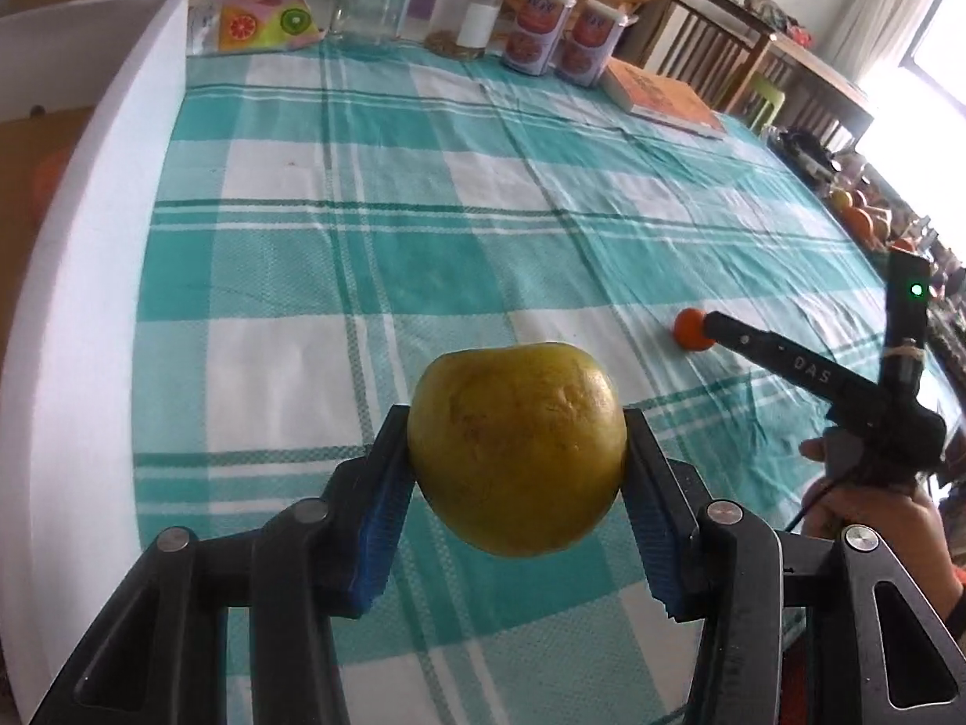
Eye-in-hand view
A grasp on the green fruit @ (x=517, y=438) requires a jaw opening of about 4.7 centimeters.
